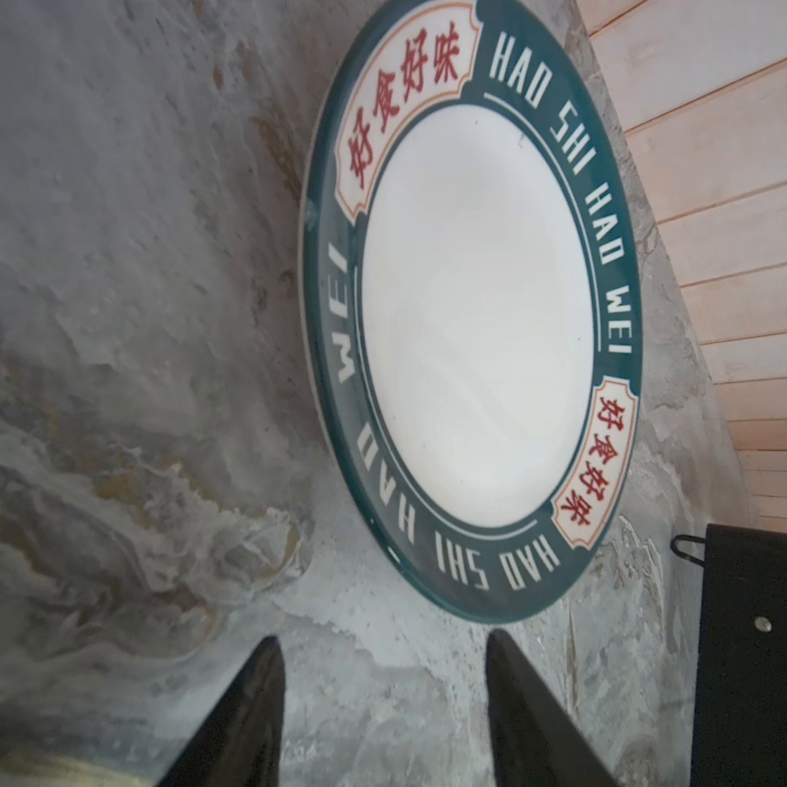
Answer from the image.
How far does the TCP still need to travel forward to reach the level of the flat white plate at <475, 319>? Around 10.2 cm to go.
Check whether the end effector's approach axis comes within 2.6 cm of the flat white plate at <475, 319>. No
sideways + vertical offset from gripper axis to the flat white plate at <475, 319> The gripper should go 3.6 cm to the right and 4.0 cm up.
